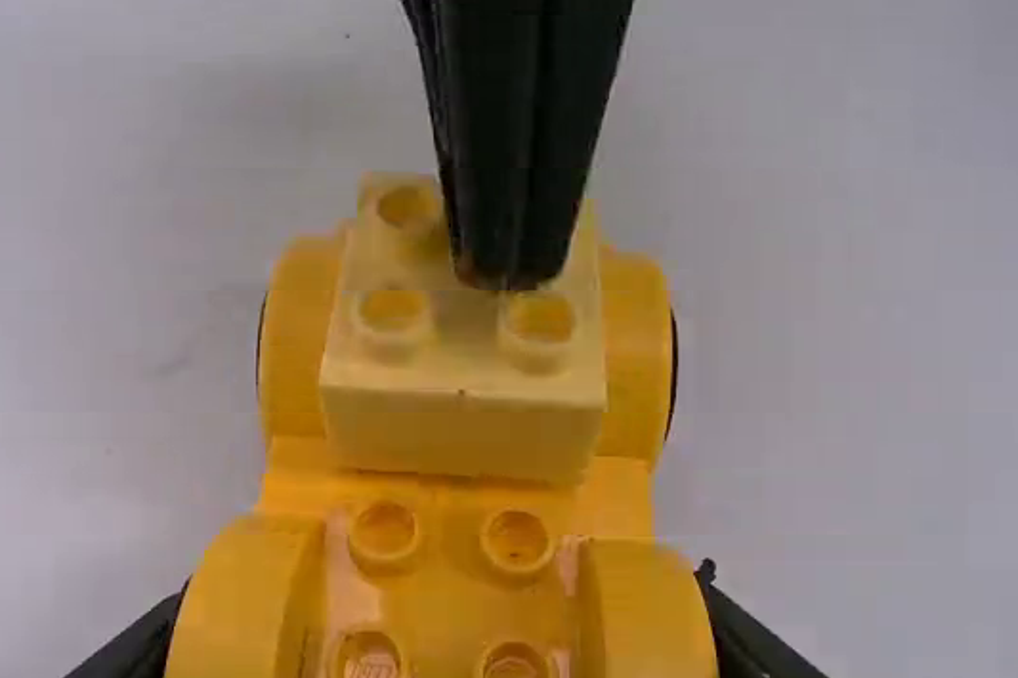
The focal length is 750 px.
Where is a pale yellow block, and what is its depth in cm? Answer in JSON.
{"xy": [461, 426], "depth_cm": 8.8}
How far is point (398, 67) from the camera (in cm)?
18.9
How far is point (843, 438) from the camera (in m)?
0.13
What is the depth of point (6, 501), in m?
0.12
